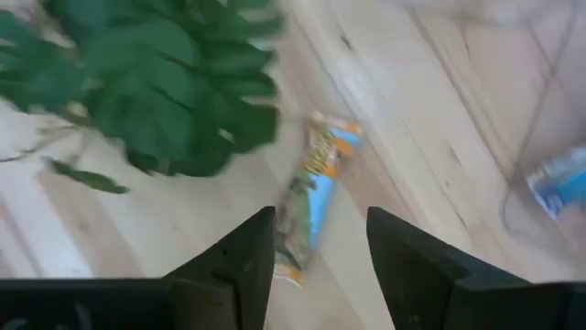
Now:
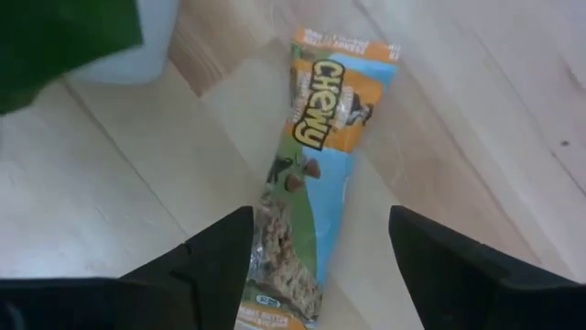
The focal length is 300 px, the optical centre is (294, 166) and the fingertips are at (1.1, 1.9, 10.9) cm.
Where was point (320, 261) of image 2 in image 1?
[312, 235]
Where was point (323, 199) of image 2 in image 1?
[317, 201]
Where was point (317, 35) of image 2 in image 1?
[321, 115]
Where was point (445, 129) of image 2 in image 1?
[386, 172]
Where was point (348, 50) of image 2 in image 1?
[336, 125]
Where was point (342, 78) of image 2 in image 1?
[332, 140]
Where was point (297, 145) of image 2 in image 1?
[306, 171]
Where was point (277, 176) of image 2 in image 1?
[293, 187]
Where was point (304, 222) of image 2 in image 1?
[305, 212]
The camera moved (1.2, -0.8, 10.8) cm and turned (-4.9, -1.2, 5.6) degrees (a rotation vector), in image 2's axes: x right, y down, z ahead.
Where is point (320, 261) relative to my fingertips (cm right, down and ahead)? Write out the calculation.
Match in image 1: (312, 235)
Lens distortion: small
With the camera's turn undone = (312, 235) rotated by (4.9, 1.2, -5.6) degrees = (323, 206)
Disparity in y = 206 - 261 = -55 px
Pixels from centre = 206 - 166 = 40 px
Depth = (focal length * move down - pixels from centre * move ahead) / disparity = (300 * (-0.8) - 40 * 10.8) / (-55) = (-240 - 432) / (-55) = -672 / (-55) = 12.2 cm
Right of the camera = (x - centre x) * depth / focal length = (320 - 294) * 12.2 / 300 = 1.1 cm
Down from the camera = (y - centre y) * depth / focal length = (261 - 166) * 12.2 / 300 = 3.9 cm
From the fingertips = (right, down, depth) - fingertips = (1.1, 3.9, 12.2) - (1.1, 1.9, 10.9) = (0.0, 2.0, 1.3) cm
Between the fingers? no
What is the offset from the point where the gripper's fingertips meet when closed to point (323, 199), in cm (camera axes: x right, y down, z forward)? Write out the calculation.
Match in image 1: (317, 201)
Lens distortion: small
With the camera's turn undone = (317, 201) rotated by (4.9, 1.2, -5.6) degrees = (325, 173)
Disparity in y = 173 - 199 = -26 px
Pixels from centre = 173 - 166 = 7 px
Depth = (focal length * move down - pixels from centre * move ahead) / disparity = (300 * (-0.8) - 7 * 10.8) / (-26) = (-240 - 75.6) / (-26) = -315.6 / (-26) = 12.1 cm
Right of the camera = (x - centre x) * depth / focal length = (323 - 294) * 12.1 / 300 = 1.2 cm
Down from the camera = (y - centre y) * depth / focal length = (199 - 166) * 12.1 / 300 = 1.3 cm
From the fingertips = (right, down, depth) - fingertips = (1.2, 1.3, 12.1) - (1.1, 1.9, 10.9) = (0.1, -0.6, 1.2) cm
Between the fingers? maybe
